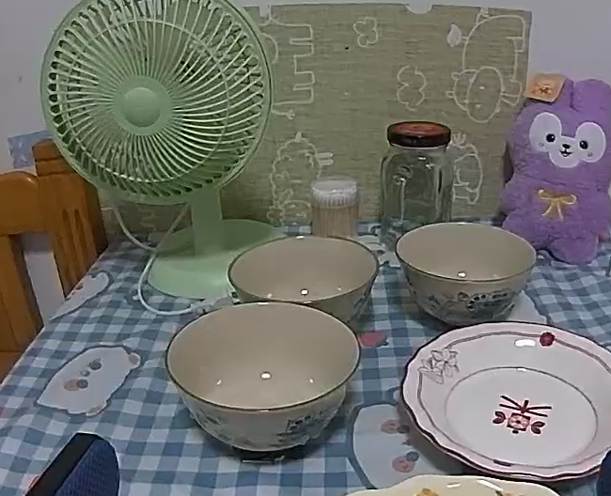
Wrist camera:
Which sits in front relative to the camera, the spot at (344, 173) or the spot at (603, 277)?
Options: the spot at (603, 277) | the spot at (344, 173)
the spot at (603, 277)
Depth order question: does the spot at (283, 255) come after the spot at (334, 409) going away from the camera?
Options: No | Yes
Yes
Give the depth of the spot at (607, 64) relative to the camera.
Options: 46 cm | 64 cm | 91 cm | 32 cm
64 cm
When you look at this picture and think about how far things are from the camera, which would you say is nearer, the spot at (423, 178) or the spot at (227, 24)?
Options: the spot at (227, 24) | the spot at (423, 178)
the spot at (227, 24)
